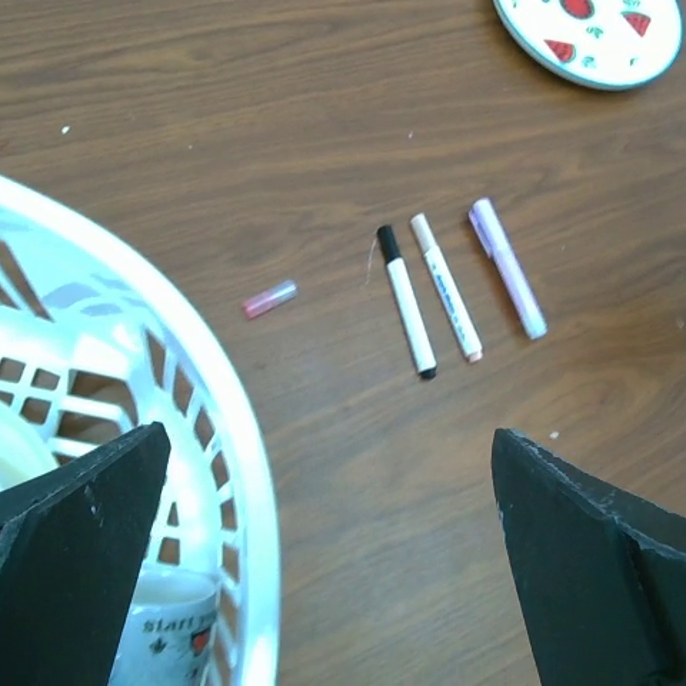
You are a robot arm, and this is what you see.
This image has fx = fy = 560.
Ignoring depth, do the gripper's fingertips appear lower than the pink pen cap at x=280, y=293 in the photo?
yes
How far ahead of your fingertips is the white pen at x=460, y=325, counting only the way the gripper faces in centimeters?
21.1
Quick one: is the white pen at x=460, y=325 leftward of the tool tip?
no
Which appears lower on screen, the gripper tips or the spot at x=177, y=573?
the spot at x=177, y=573
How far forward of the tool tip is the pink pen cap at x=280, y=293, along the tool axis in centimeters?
21.2
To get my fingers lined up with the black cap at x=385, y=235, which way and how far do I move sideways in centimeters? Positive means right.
+3.1
